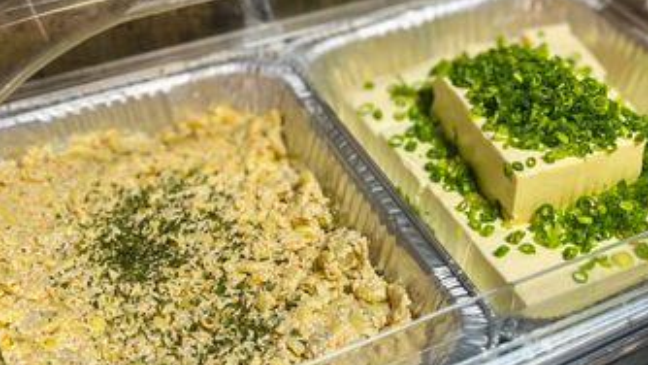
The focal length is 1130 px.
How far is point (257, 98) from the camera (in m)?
0.690
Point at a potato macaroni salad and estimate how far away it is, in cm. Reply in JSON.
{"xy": [156, 274], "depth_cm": 58.3}
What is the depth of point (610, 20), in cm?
74.8
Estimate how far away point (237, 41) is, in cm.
69.1
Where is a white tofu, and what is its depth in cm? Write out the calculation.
Location: (530, 162)
Opposite edges: (435, 115), (633, 179)
Size in pixels = √((633 - 435)² + (179 - 115)²) = 208 px
Physical size ≈ 11.3 cm
Depth = focal length · physical size / size in pixels = 1130 · 11.3 / 208 = 61.4 cm
